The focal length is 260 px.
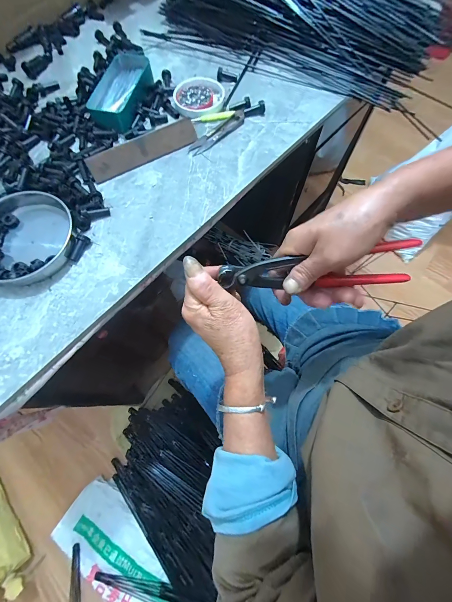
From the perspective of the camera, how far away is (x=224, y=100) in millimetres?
494

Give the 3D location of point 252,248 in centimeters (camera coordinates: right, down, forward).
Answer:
(12.0, -23.9, 118.6)

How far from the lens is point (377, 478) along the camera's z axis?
0.598 feet

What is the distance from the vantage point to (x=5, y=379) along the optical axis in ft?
1.028

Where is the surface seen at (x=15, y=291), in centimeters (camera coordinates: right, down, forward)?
(-28.5, -1.3, 35.4)

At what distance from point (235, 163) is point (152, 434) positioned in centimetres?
78.4

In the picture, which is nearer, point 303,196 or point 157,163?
point 157,163

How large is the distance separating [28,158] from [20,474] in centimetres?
110.3

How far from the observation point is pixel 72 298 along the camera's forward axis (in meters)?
0.349

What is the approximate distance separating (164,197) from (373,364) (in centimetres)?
36.3

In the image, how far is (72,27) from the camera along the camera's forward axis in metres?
0.576

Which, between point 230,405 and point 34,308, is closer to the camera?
point 230,405

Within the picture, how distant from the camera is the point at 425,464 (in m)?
0.174

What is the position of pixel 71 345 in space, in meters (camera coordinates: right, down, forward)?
(-0.195, 0.056, 0.330)

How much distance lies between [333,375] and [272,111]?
466mm

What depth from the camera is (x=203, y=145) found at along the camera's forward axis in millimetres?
443

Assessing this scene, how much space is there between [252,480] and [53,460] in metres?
1.127

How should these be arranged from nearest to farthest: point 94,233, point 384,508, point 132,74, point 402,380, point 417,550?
1. point 417,550
2. point 384,508
3. point 402,380
4. point 94,233
5. point 132,74

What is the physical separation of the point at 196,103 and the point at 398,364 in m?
0.519

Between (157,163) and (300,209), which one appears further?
(300,209)

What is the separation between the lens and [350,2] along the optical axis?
49.0cm

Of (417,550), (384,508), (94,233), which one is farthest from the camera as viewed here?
(94,233)

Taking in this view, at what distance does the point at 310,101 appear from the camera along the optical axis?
1.603 ft
